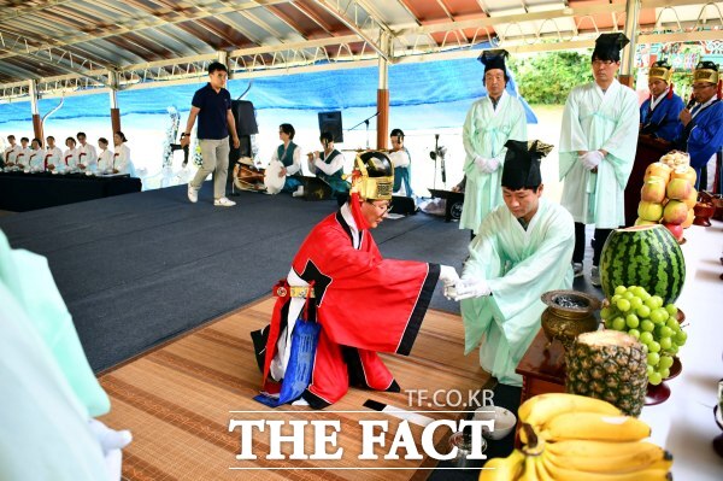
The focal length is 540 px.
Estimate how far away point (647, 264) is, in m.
1.507
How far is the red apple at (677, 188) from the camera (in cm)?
225.6
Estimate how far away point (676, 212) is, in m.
2.268
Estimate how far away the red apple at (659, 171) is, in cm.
236.5
